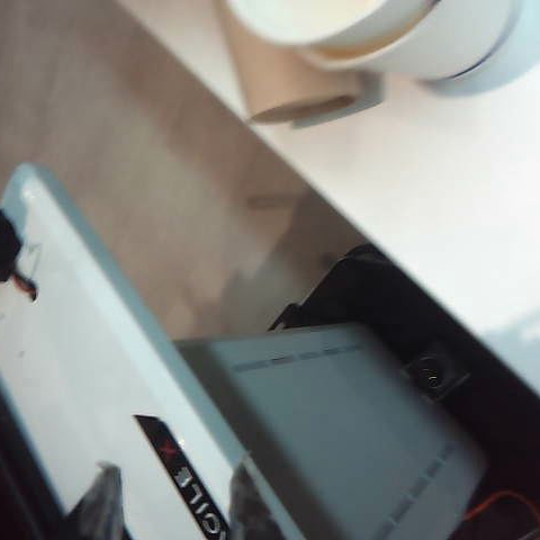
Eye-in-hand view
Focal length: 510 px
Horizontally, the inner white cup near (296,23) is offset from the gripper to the right.
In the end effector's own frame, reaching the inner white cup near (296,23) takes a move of 27 mm right, 64 mm up and 106 mm forward.
